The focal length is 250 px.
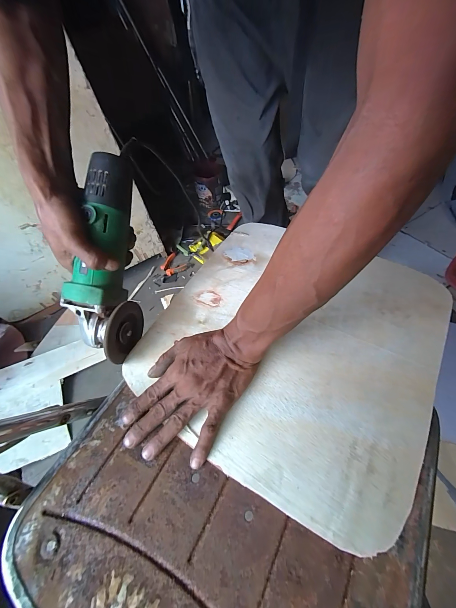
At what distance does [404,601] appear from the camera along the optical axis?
19.7 cm

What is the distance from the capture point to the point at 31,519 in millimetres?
257

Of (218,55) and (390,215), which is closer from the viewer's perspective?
(390,215)

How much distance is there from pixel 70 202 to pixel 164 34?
159.3cm

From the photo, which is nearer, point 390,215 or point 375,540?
point 390,215

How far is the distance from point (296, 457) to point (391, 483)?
0.094 m

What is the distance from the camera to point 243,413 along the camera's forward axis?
0.301m

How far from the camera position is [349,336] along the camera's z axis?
336 mm

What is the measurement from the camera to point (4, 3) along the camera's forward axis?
10.53 inches

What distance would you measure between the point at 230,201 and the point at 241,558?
122.7 centimetres

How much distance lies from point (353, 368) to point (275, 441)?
135 mm

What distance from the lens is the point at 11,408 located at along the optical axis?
2.329ft

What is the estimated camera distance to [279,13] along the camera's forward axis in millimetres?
406

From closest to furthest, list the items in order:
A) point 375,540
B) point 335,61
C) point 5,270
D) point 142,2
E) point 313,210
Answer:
point 313,210 < point 375,540 < point 335,61 < point 5,270 < point 142,2

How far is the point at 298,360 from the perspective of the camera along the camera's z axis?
329 millimetres

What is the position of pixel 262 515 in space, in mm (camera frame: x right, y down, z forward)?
(35, 213, 243)

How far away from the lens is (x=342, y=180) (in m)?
0.151

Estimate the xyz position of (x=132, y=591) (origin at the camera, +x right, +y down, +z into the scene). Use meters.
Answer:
(-0.085, 0.259, 0.219)

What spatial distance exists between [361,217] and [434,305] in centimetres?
29.4

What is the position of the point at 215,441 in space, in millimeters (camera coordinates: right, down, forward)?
(-14, 161, 285)

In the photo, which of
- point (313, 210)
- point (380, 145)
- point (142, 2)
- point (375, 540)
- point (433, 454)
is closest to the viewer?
point (380, 145)

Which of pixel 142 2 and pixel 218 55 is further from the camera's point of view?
pixel 142 2

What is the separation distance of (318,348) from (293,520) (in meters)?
0.190
